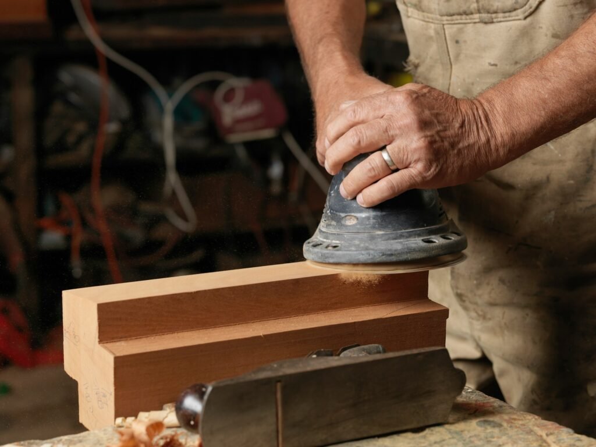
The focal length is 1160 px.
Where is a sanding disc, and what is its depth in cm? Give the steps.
Location: (394, 265)
Endpoints: (306, 262), (465, 258)
Span in the image = sqrt((465 - 306)**2 + (262 - 258)**2) = 159 px
Physical span ~ 15.0 cm
Distance = focal length * physical span / span in the image = 1160 * 15.0 / 159 = 109.4 cm
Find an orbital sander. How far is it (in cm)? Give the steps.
Location: (384, 233)
Endpoints: (316, 230), (465, 238)
Span in the image = sqrt((465 - 316)**2 + (238 - 230)**2) = 149 px
Physical span ~ 14.1 cm
Distance = focal length * physical span / span in the image = 1160 * 14.1 / 149 = 109.8 cm
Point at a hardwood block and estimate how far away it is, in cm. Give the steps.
Location: (229, 327)
Endpoints: (66, 354), (441, 307)
Span in the image = sqrt((441 - 66)**2 + (354 - 307)**2) = 378 px
Physical span ~ 35.7 cm
Distance = focal length * physical span / span in the image = 1160 * 35.7 / 378 = 109.6 cm
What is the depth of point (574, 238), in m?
1.334
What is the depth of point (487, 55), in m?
1.332
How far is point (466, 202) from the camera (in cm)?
140.6
